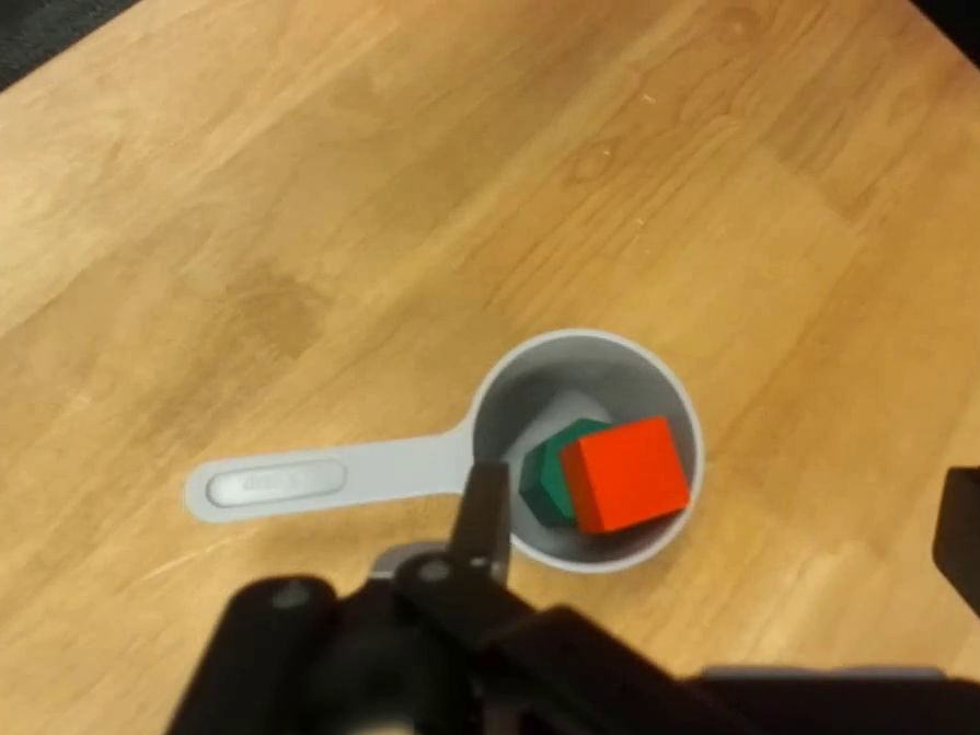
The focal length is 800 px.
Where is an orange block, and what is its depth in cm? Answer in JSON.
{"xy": [625, 478], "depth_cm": 27.0}
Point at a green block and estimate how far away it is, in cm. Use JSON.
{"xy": [542, 472], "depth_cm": 29.1}
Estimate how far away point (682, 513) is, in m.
0.280
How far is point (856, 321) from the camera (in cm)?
39.7
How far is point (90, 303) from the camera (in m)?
0.295
